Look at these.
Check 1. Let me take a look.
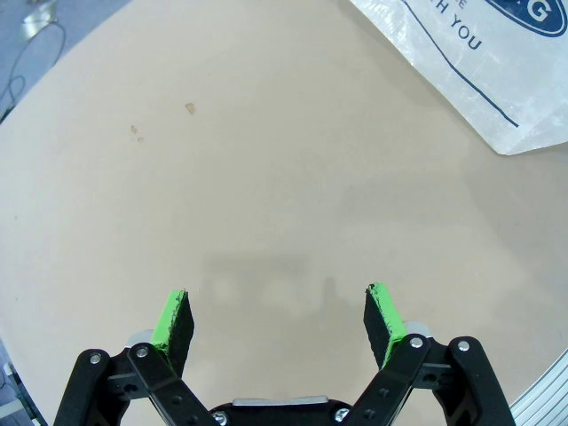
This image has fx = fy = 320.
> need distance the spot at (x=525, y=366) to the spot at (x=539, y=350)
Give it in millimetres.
21
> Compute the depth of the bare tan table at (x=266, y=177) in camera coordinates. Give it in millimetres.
260
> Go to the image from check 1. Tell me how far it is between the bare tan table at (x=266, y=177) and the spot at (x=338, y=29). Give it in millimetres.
158
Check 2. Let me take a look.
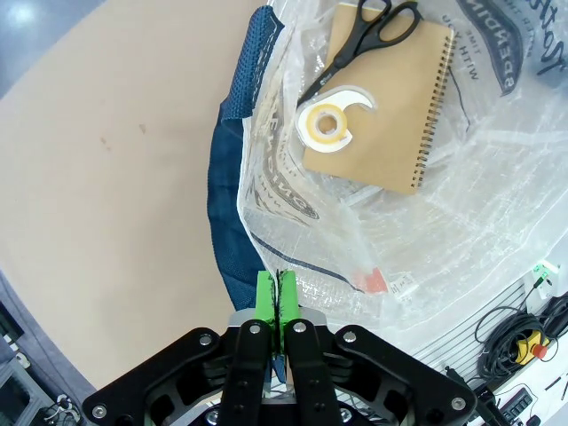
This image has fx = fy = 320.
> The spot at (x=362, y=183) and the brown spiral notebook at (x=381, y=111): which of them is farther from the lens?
spot at (x=362, y=183)
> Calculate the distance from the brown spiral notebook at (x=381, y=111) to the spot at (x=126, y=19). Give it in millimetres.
344
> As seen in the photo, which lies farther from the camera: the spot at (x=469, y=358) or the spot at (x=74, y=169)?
spot at (x=469, y=358)
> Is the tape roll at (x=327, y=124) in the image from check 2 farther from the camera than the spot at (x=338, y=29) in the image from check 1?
yes
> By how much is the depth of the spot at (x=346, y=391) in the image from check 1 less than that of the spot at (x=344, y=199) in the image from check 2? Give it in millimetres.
162
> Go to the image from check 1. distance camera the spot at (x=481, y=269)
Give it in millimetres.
236
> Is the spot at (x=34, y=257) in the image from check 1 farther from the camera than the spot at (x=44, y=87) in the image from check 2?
no
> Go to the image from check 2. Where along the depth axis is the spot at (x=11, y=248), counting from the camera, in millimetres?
394
